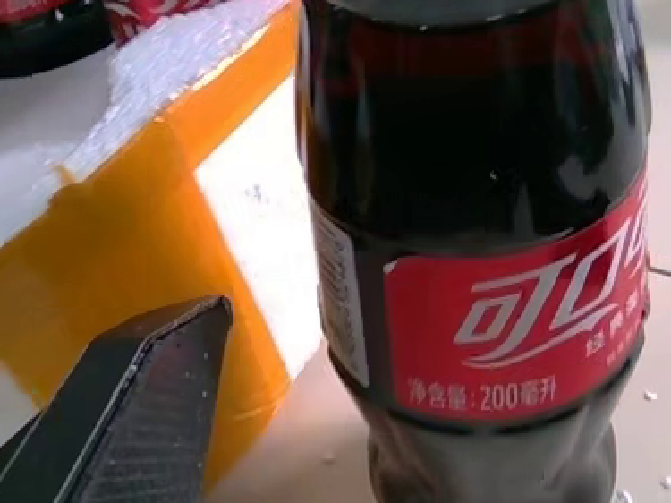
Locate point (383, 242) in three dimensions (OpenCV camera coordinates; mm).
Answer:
(7, -1, 94)

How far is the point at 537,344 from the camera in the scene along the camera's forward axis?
9.9cm

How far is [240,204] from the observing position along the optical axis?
5.82 inches

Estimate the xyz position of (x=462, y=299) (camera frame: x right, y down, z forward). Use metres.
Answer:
(0.017, 0.006, 0.094)

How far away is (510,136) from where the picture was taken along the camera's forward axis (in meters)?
0.085

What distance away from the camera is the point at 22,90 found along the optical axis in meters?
0.214

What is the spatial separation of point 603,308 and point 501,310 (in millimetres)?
17

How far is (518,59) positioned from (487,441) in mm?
60

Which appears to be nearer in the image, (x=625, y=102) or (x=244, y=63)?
(x=625, y=102)

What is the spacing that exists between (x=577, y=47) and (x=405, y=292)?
0.124 ft

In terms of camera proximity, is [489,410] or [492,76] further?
[489,410]

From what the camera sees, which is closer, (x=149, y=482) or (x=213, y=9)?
(x=149, y=482)

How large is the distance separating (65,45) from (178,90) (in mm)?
105

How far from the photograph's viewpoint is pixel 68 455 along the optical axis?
0.062m

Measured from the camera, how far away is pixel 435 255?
0.092 m

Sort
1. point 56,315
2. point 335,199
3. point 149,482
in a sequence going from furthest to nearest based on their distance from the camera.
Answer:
point 56,315, point 335,199, point 149,482

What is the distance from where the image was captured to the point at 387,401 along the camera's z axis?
0.368 feet

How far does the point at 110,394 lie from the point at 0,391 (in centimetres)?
6.1

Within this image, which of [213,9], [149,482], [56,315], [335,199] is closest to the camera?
[149,482]

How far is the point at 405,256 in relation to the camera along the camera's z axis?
3.69 inches

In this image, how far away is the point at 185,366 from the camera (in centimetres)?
8.4

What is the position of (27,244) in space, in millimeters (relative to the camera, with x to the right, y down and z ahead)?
(-48, -1, 113)
